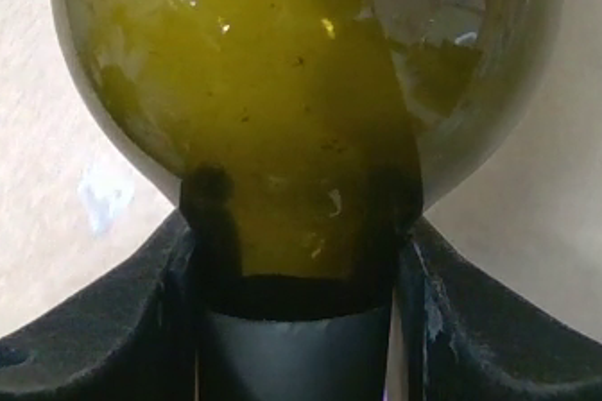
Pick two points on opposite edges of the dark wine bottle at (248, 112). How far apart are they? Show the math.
Real span ≈ 5.5 cm
Endpoints: (91, 107), (512, 121)
Apparent span = √((512 − 91)² + (121 − 107)²) = 421 px
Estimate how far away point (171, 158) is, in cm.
9.7
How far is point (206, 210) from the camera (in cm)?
10.2
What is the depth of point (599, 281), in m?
0.167
